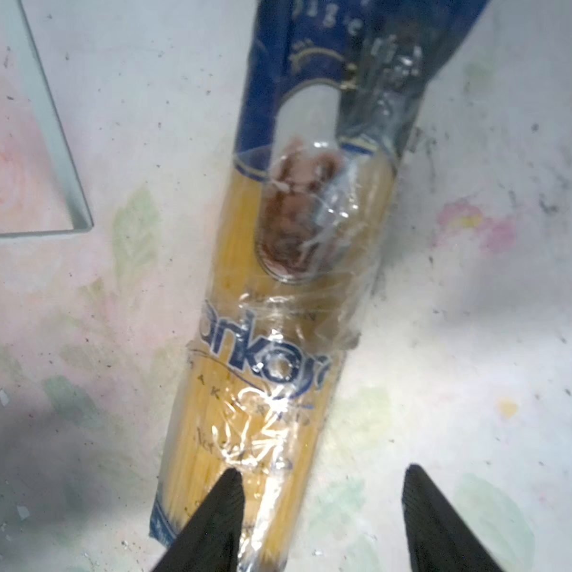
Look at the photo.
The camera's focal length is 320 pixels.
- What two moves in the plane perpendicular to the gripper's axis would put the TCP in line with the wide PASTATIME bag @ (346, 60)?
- Right by 0.8 centimetres, up by 10.2 centimetres.
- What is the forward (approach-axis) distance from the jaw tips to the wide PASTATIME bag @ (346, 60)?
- 4.1 centimetres.
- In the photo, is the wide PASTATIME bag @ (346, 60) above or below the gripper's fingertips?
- Above.
